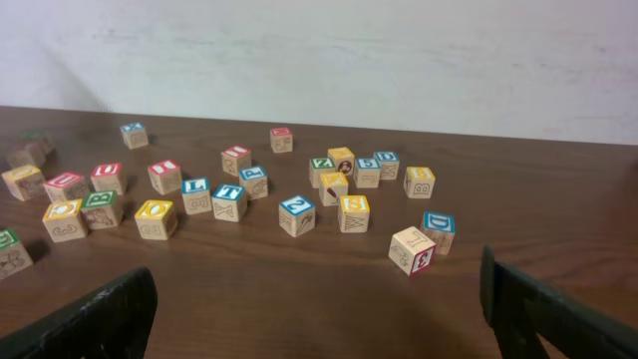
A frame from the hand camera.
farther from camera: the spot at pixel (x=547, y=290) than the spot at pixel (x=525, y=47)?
Nope

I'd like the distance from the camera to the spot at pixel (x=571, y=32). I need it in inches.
20.0 inches

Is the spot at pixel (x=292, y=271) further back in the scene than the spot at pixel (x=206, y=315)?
Yep

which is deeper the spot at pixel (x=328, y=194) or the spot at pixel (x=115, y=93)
The spot at pixel (x=115, y=93)

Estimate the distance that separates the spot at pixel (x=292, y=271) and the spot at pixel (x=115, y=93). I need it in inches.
21.2 inches

